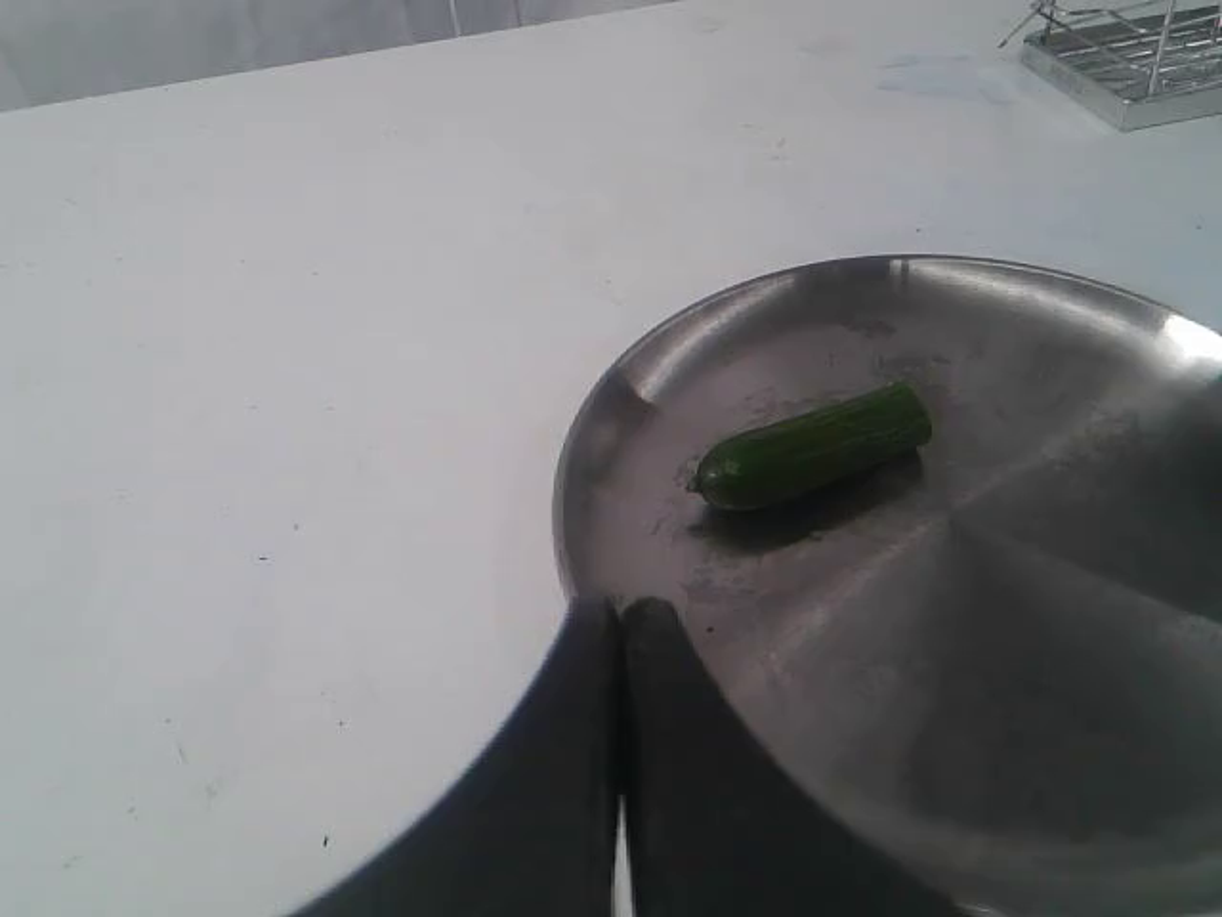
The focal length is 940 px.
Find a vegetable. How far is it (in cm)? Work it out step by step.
Position in the image: (812, 449)
Endpoints: (693, 491), (929, 415)
Size in pixels = √((929 − 693)² + (491 − 415)²) = 248 px
Actual size ≈ 8.7 cm
Depth = focal length × actual size ÷ size in pixels = 940 × 8.7 ÷ 248 = 33.0 cm
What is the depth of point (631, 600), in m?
0.286
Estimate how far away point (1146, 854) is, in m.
0.222
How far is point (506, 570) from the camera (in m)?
0.303
